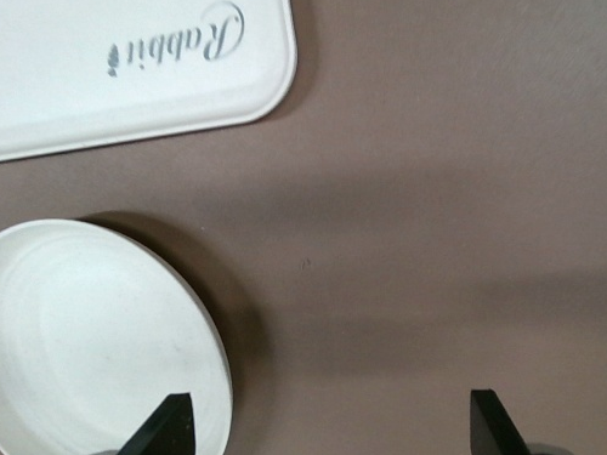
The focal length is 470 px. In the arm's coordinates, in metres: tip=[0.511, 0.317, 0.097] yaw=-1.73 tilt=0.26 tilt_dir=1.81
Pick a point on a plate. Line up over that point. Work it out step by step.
Plate: at (89, 329)
Spot straight below the gripper: (384, 300)
Offset right in the image ≈ -0.195 m
Offset up in the image ≈ -0.034 m
Image right, in the arm's axes = (cos(yaw), sin(yaw)) = (cos(-1.73), sin(-1.73)) = (-0.159, -0.987)
Image up, in the arm's axes = (-sin(yaw), cos(yaw)) = (0.987, -0.159)
Move = offset right × image right + offset up × image up = -0.195 × (-0.159, -0.987) + (-0.034) × (0.987, -0.159) = (-0.003, 0.198) m
Goal = tip + move = (0.511, 0.317) + (-0.003, 0.198) = (0.508, 0.515) m
Distance to move = √((-0.003)² + 0.198²) = 0.198 m
Lined up before the move (within 0.02 m)? 0.198 ≥ 0.02, so no
